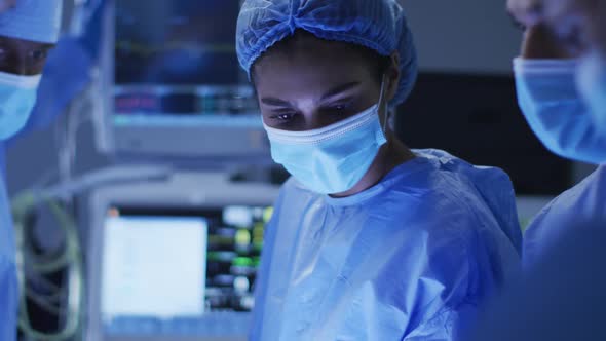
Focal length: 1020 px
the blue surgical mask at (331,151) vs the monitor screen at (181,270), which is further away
The monitor screen
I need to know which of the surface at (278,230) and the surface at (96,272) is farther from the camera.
The surface at (96,272)
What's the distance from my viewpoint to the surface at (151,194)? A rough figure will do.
Approx. 1.8 meters
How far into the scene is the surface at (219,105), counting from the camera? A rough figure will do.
Approx. 2.0 meters
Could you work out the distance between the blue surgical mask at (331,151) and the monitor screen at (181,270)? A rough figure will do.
Approx. 0.6 meters
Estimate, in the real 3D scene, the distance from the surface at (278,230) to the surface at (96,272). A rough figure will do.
Approx. 0.5 meters
